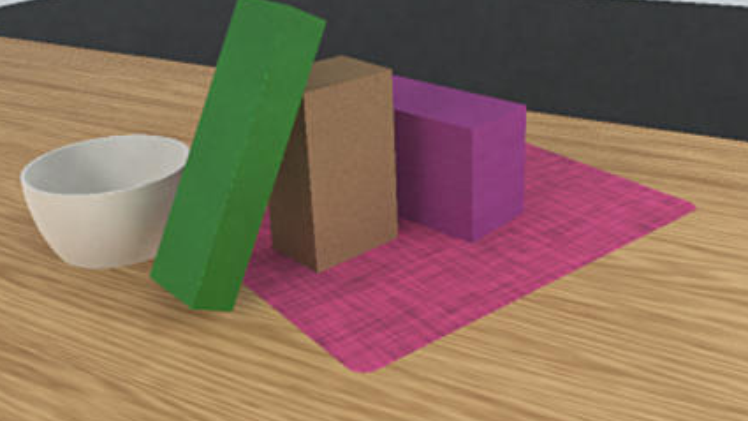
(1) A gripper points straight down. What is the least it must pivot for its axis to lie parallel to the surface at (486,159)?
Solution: Roughly 0°.
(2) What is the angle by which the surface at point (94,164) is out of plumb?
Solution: Roughly 6°.
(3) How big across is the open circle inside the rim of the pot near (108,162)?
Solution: Roughly 105 mm.
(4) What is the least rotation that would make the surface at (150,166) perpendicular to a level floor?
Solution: Roughly 9°.
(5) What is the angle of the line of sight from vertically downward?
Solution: Roughly 65°.
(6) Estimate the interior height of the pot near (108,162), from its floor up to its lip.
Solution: Roughly 55 mm.
